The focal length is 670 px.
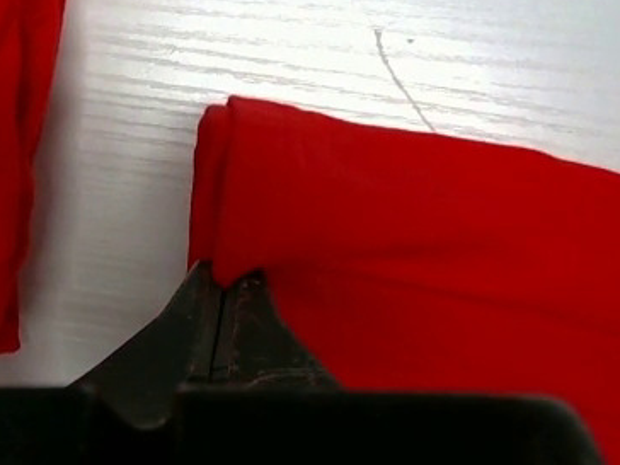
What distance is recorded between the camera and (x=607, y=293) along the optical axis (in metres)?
0.208

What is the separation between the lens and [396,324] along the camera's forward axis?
20.4 centimetres

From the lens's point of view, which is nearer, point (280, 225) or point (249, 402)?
point (249, 402)

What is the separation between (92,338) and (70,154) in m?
0.057

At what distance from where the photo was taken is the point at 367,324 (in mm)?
203

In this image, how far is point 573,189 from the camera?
8.11 inches

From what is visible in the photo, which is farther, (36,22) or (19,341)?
(19,341)

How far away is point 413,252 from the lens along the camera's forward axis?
0.198 m

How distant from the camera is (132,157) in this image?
0.197 meters

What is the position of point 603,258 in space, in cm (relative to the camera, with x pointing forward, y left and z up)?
(20.7, -8.7, -0.7)

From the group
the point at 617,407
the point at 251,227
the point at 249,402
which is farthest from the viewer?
the point at 617,407

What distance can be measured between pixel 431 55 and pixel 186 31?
0.243ft

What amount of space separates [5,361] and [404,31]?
159 mm

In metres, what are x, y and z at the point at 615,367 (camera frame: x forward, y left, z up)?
(0.214, -0.093, -0.041)

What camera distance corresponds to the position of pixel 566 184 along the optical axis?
0.675 feet

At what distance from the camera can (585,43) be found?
0.208m

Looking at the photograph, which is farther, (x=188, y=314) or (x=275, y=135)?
(x=275, y=135)

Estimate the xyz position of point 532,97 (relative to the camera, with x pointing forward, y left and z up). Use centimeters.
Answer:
(20.8, -6.8, 4.1)

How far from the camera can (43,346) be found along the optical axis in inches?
7.93

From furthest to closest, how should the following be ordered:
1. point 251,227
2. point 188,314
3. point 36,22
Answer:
point 251,227 > point 36,22 > point 188,314

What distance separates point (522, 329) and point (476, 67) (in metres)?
0.081

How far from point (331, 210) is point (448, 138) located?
4.4 centimetres
